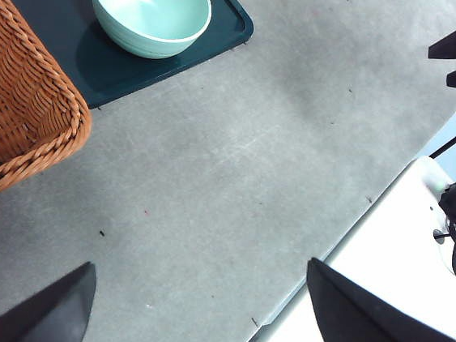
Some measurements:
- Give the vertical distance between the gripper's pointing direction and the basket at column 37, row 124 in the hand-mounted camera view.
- 1 cm up
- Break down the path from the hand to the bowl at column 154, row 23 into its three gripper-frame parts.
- 6 cm left / 9 cm up / 35 cm forward
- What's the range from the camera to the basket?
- 30 cm
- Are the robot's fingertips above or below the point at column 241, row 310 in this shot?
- Above
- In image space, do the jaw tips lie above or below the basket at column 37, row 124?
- Below
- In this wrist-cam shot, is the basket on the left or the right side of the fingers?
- Left
